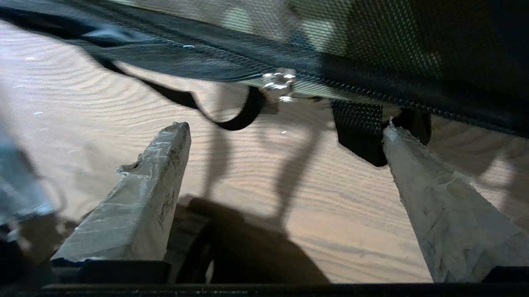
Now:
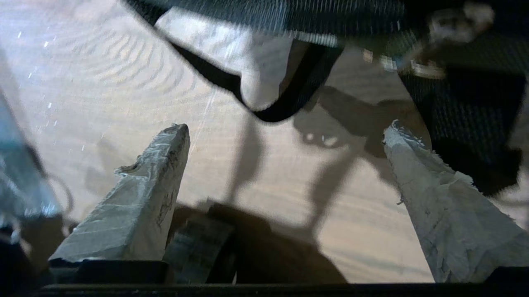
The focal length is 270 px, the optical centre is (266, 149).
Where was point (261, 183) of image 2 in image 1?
[232, 179]
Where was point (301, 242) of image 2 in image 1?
[271, 231]
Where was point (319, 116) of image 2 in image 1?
[275, 119]
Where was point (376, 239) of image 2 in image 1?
[336, 227]
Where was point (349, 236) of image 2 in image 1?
[313, 225]
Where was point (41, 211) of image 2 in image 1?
[35, 210]
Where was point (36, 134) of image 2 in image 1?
[27, 139]
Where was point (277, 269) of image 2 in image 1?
[254, 256]
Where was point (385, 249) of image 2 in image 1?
[345, 235]
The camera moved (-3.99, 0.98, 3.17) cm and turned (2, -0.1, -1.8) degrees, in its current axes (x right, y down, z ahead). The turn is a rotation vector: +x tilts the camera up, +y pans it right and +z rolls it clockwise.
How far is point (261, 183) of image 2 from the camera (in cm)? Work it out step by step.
Match in image 1: (232, 179)
Lens distortion: small
Corrected for the turn = (232, 179) rotated by (-2, 0.1, 1.8) degrees = (231, 187)
Parallax in x = 231 - 261 = -30 px
Pixels from centre = 231 - 266 = -35 px
Depth = (focal length * move right - pixels from centre * move ahead) / parallax = (270 * (-3.99) - (-35) * 3.17) / (-30) = (-1077.3 - (-110.95)) / (-30) = -966.35 / (-30) = 32.2 cm
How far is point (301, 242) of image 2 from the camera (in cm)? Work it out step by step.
Match in image 1: (271, 231)
Lens distortion: small
Corrected for the turn = (271, 231) rotated by (-2, 0.1, 1.8) degrees = (269, 242)
Parallax in x = 269 - 301 = -32 px
Pixels from centre = 269 - 266 = 3 px
Depth = (focal length * move right - pixels from centre * move ahead) / parallax = (270 * (-3.99) - 3 * 3.17) / (-32) = (-1077.3 - 9.51) / (-32) = -1086.81 / (-32) = 34.0 cm
